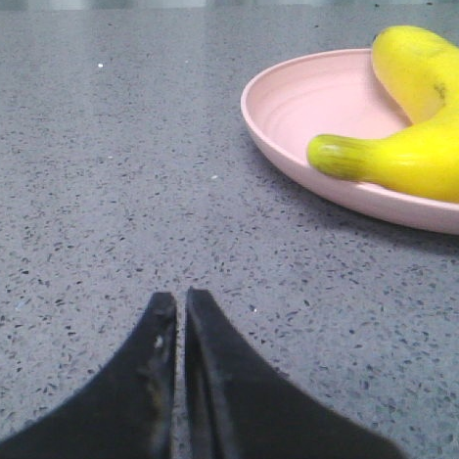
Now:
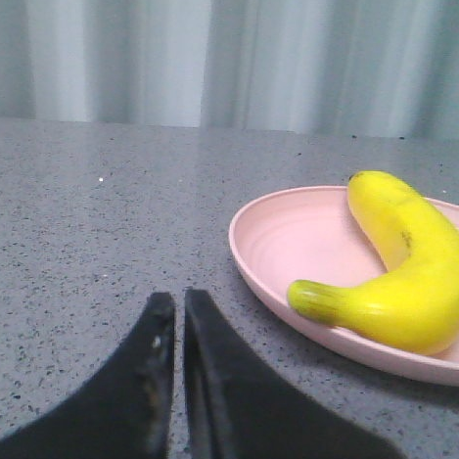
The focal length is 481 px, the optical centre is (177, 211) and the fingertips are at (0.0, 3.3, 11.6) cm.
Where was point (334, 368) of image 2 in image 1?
[358, 230]
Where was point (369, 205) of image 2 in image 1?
[397, 61]
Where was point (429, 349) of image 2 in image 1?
out of view
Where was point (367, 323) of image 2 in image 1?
[397, 174]
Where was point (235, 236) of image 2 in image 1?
[248, 105]
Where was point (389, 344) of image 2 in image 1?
[421, 196]
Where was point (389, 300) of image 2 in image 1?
[423, 149]
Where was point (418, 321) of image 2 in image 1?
[456, 168]
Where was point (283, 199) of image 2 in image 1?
[300, 66]
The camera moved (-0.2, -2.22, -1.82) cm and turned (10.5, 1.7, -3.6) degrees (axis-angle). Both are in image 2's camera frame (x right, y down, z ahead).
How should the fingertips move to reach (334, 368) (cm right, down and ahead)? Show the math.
Match in image 1: (358, 230)
Lens distortion: small
Without the rotation = (358, 230) rotated by (-10.5, -1.7, 3.6) degrees = (342, 330)
Disparity in y = 330 - 368 = -38 px
Pixels from centre = 330 - 211 = 119 px
Depth = (focal length × move down - pixels from centre × move ahead) / disparity = (481 × (-2.22) - 119 × (-1.82)) / (-38) = (-1067.82 - (-216.58)) / (-38) = -851.24 / (-38) = 22.4 cm
Right of the camera ≈ 7.2 cm
Down from the camera ≈ 7.2 cm
Offset = (right, down, depth) - fingertips = (7.2, 7.2, 22.4) - (0.0, 3.3, 11.6) = (7.2, 3.9, 10.8) cm
Between the fingers? no
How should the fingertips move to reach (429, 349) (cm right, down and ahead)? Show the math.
Match in image 1: out of view, so can't triangulate
Depth ≈ 21.2 cm
Right of the camera ≈ 10.9 cm
Down from the camera ≈ 6.0 cm
Offset = (right, down, depth) - fingertips = (10.9, 6.0, 21.2) - (0.0, 3.3, 11.6) = (10.9, 2.7, 9.6) cm
Between the fingers? no
